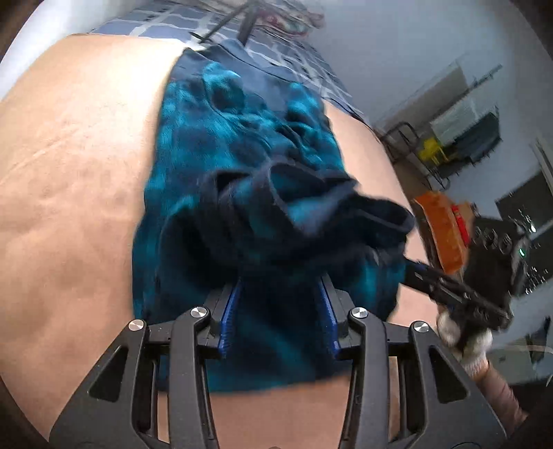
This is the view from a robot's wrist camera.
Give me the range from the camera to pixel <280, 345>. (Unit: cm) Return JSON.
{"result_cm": 13.2}
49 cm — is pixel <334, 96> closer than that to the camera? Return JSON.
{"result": false}
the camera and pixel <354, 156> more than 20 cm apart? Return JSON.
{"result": true}
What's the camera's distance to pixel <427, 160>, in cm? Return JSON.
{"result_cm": 193.5}
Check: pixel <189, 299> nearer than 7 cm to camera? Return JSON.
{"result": false}
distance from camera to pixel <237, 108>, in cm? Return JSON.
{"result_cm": 23.0}
